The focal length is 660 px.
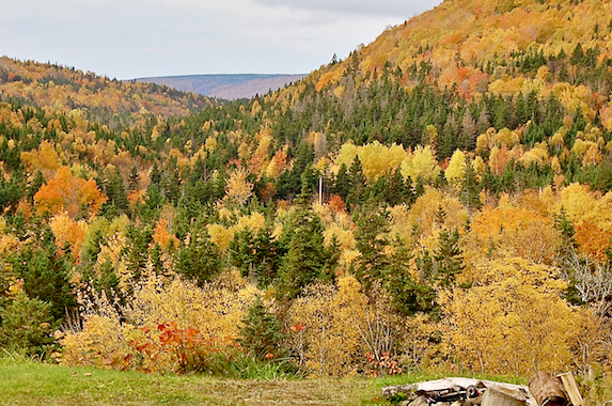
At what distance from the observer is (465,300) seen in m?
47.4

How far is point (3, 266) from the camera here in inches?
2336

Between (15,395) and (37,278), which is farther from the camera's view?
(37,278)

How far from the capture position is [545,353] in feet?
145

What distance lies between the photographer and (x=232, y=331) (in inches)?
1634

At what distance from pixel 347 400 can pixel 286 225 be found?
209 feet

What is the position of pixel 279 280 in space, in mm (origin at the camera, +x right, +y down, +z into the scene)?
(-2545, 7289, 62385)

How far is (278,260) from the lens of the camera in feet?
230

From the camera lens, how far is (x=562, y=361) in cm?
4327

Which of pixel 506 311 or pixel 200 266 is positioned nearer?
pixel 506 311

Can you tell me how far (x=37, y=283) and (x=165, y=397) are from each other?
4617cm

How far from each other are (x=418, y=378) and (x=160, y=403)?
6415 millimetres

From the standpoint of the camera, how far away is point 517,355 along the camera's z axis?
4233 centimetres

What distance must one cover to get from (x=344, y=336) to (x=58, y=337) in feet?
70.9

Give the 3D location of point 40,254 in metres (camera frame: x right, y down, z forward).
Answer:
(-25.23, 4.94, 61.87)

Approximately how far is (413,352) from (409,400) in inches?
1436

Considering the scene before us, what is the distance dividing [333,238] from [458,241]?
41.0 feet

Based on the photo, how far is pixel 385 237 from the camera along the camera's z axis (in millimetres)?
71726

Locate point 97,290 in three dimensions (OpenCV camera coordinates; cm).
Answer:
(-1898, 795, 5970)

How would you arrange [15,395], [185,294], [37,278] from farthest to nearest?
[37,278] → [185,294] → [15,395]

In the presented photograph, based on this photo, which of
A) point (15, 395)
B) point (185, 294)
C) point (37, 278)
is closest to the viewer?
point (15, 395)

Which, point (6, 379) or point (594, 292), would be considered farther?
point (594, 292)

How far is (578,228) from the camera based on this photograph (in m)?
80.6
